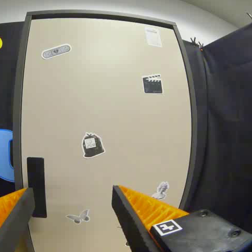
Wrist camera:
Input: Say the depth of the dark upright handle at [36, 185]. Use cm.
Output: 27
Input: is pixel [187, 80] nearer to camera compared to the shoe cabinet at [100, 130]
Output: Nope
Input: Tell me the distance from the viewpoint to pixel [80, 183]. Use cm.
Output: 29
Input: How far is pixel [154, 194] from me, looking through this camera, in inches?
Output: 13
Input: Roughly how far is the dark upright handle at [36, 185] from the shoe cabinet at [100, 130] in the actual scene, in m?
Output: 0.17
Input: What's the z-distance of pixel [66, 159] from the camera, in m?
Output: 0.28
